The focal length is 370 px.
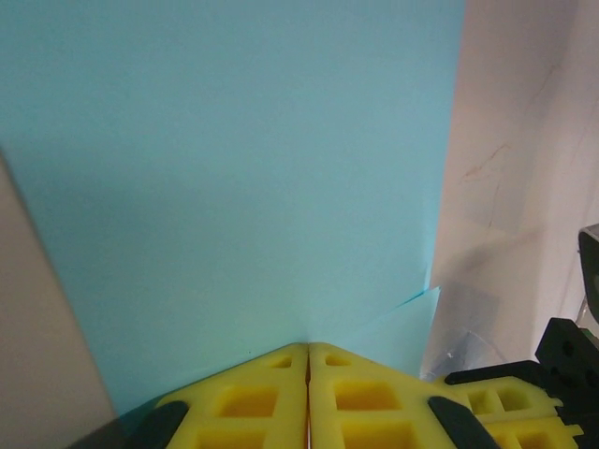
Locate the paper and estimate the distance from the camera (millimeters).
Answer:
[235,168], 65 millimeters

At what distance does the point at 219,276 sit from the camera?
0.069 m

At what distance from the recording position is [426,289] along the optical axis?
135mm

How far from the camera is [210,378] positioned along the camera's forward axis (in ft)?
0.238

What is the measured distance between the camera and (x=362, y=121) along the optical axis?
0.279 ft

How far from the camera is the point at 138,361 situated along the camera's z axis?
0.205ft

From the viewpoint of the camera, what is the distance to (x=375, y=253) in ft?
0.341

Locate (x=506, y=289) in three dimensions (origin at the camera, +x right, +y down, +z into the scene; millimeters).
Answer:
(120, 38, 213)

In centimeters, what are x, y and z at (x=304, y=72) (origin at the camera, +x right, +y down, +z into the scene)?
(0.1, -2.9, 7.0)

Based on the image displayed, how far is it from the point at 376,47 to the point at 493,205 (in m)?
0.108

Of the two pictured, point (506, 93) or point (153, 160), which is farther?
point (506, 93)

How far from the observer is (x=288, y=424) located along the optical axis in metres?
0.057

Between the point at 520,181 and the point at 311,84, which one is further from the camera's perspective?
the point at 520,181

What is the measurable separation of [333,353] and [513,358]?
0.265 metres

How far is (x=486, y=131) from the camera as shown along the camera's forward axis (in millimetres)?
134

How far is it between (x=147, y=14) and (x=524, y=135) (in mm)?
167

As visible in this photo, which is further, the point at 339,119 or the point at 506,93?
the point at 506,93
